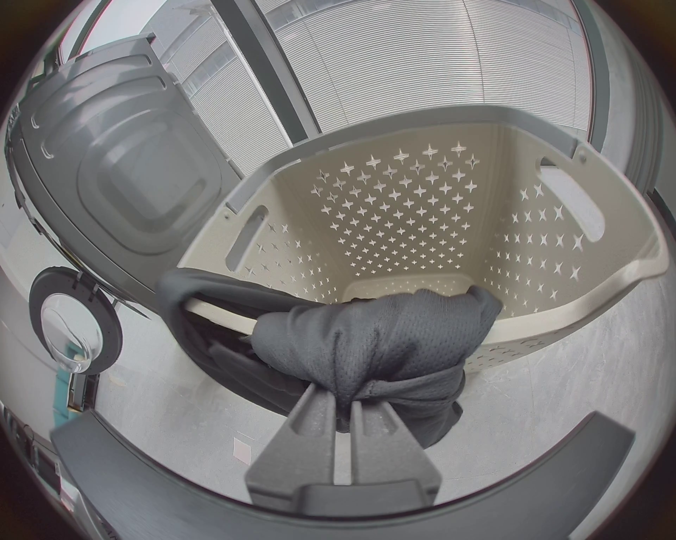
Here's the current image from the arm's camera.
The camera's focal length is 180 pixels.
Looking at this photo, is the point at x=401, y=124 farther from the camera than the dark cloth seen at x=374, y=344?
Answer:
yes
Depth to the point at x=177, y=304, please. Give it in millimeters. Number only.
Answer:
94
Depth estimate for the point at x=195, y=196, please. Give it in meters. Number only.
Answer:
0.303
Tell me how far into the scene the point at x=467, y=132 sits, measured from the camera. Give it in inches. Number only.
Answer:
6.5
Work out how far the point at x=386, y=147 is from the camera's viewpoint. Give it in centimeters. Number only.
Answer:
21.4
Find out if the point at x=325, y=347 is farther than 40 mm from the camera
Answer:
yes
